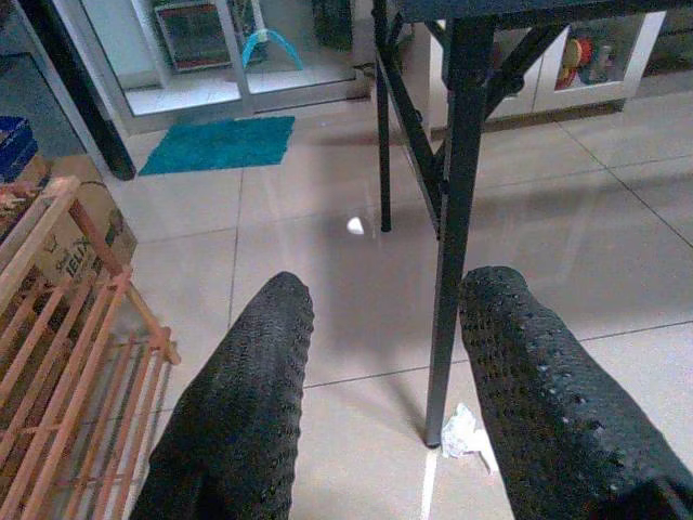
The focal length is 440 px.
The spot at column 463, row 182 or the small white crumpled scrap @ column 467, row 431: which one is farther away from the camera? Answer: the small white crumpled scrap @ column 467, row 431
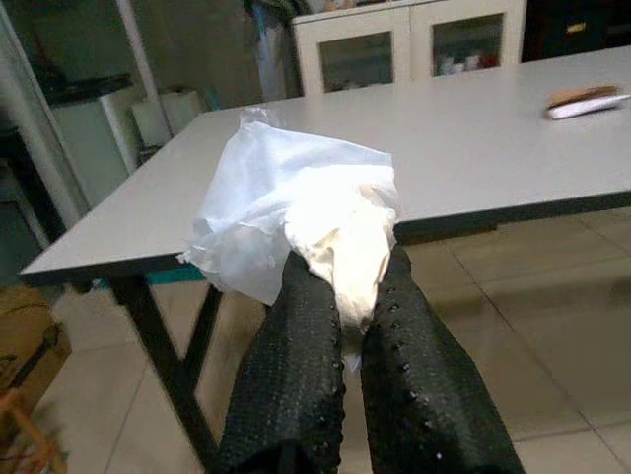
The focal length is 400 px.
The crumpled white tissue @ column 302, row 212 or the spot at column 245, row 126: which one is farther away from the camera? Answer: the spot at column 245, row 126
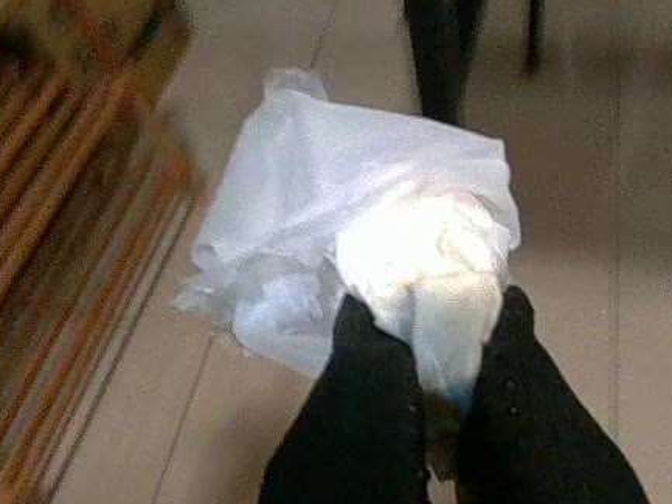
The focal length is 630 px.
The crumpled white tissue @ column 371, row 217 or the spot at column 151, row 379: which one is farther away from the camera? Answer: the spot at column 151, row 379
